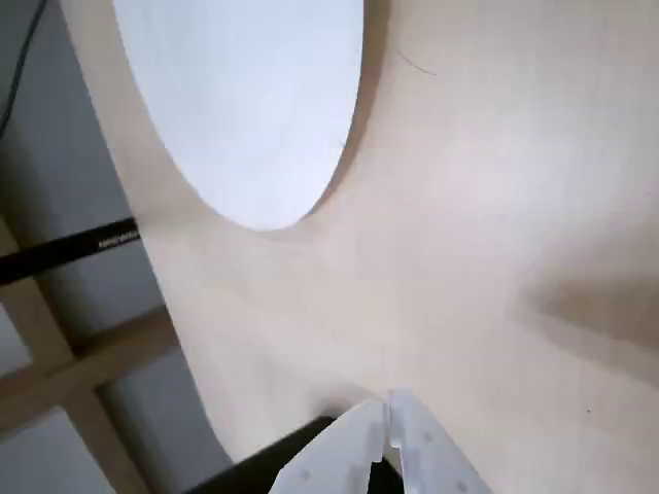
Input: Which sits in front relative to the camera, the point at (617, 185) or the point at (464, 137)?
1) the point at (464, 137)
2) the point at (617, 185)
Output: 2) the point at (617, 185)
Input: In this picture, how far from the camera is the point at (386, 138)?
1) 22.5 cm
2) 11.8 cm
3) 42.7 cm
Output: 2) 11.8 cm
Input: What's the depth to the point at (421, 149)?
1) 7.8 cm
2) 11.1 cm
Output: 2) 11.1 cm
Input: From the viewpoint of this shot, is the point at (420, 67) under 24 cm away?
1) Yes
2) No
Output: 1) Yes
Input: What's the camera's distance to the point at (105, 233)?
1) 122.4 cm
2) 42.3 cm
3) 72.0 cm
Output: 2) 42.3 cm
